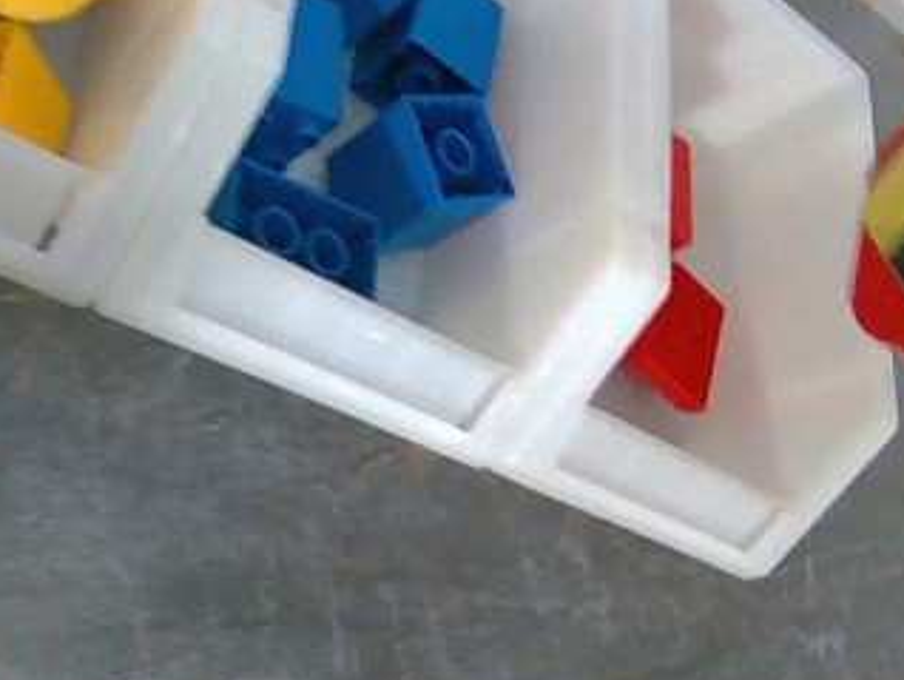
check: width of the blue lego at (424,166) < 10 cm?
Yes.
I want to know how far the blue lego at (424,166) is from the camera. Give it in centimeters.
About 30.0 cm.
